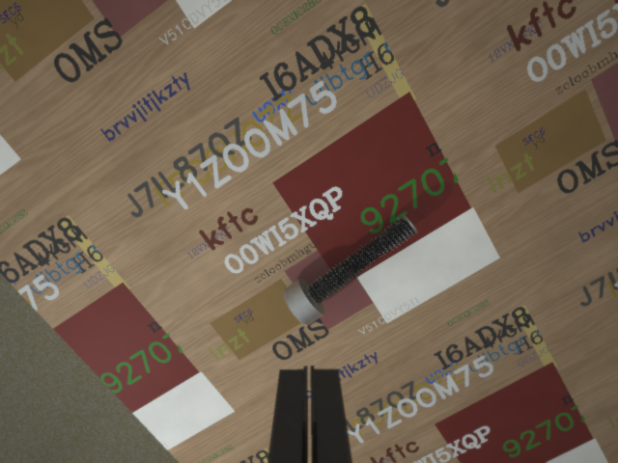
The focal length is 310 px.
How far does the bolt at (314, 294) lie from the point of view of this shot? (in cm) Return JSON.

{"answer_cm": 26.9}

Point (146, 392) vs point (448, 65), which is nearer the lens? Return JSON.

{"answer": "point (448, 65)"}

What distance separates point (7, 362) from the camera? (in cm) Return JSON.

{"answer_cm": 101.6}

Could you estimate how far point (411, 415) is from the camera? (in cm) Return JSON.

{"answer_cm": 33.0}

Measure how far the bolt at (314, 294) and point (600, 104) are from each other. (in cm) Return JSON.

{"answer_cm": 28.9}

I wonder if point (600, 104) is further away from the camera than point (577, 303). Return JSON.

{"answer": false}

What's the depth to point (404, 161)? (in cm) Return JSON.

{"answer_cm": 27.0}

